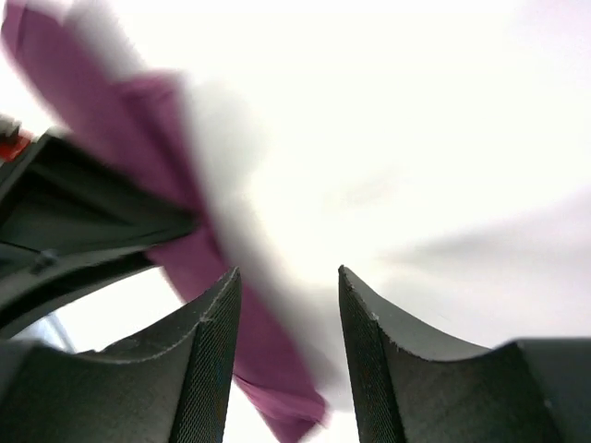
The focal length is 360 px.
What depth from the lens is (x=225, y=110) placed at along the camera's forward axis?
174 millimetres

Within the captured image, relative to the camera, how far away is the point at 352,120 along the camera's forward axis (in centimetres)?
14.6

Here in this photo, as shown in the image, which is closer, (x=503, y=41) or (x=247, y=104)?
(x=503, y=41)

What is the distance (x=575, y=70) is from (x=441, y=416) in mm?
111

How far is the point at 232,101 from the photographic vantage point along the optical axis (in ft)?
0.559

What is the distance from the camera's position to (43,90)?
0.218 meters

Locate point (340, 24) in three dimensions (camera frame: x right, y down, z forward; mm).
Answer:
(17, -74, 134)

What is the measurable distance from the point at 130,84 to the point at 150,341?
170 millimetres

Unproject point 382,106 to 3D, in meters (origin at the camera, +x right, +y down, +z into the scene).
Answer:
(0.034, -0.044, 0.138)

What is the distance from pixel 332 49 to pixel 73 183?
5.17 inches

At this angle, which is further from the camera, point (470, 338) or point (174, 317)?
point (470, 338)

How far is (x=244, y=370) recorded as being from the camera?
194mm

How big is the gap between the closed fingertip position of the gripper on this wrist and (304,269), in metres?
0.041

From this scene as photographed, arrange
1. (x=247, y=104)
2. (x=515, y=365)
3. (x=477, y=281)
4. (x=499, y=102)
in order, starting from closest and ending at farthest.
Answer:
(x=515, y=365)
(x=499, y=102)
(x=477, y=281)
(x=247, y=104)

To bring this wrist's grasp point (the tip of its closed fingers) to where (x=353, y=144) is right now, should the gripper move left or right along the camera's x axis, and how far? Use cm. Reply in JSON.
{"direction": "right", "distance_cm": 2.7}

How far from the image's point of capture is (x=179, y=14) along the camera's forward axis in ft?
0.543

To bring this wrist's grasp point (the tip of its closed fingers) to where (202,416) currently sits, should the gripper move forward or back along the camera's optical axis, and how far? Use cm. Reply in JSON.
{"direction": "back", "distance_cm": 6.8}

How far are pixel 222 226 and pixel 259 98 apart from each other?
0.077m

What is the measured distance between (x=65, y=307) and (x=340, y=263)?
0.318 meters

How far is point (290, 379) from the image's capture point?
0.203 meters

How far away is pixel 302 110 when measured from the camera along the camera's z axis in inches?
6.09

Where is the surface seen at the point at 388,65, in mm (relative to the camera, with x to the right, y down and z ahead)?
(35, -57, 131)

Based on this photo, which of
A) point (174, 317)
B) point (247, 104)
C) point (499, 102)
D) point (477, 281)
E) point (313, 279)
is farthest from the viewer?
point (313, 279)

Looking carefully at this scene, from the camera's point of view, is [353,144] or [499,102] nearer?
[499,102]

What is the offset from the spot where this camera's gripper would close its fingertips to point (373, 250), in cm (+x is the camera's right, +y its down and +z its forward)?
(3.8, -0.8, 1.5)

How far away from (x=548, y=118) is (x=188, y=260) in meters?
0.176

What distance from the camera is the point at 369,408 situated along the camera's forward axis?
87mm
